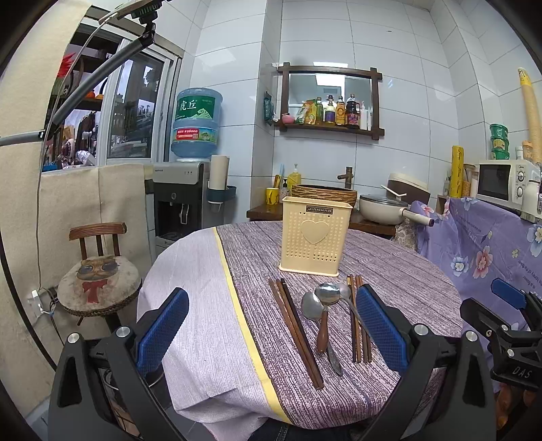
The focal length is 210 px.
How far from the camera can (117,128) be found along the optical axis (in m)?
0.742

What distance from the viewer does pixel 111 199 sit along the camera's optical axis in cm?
74.3

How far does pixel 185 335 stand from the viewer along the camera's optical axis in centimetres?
23.2

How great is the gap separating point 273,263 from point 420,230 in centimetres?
79.9

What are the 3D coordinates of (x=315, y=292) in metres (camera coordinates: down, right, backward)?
(0.113, 0.076, -0.347)

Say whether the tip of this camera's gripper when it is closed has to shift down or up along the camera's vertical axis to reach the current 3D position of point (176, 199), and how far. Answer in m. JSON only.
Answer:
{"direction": "up", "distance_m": 0.174}

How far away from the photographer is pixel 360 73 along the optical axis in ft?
3.540

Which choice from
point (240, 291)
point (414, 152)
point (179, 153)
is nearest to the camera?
point (240, 291)

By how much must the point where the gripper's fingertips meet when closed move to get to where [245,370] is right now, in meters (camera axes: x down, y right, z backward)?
(0.124, -0.030, -0.061)

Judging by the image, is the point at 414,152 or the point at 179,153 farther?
the point at 414,152

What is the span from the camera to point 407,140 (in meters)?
1.155

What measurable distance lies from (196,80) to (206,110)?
0.445 m

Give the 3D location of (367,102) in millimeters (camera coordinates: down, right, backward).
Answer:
(-891, 682, -1167)

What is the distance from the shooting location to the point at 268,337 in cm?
25.0

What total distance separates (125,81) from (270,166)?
3.648 feet

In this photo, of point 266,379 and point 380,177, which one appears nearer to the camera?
point 266,379

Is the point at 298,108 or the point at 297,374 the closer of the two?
the point at 297,374

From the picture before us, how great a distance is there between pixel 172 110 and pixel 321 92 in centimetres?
102.3

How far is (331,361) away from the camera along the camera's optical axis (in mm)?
206

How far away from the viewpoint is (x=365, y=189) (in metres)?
1.327

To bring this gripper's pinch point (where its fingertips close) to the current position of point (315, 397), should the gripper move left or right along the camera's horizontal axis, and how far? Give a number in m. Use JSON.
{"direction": "right", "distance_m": 0.045}

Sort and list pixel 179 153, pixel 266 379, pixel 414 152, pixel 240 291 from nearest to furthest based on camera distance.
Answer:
1. pixel 266 379
2. pixel 240 291
3. pixel 179 153
4. pixel 414 152

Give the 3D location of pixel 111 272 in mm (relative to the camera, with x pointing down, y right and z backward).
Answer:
(144, -518, -514)

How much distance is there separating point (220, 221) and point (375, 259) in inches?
34.50

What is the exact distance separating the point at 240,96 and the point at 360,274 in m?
1.107

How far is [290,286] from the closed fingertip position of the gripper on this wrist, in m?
0.269

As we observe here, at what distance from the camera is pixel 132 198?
878 millimetres
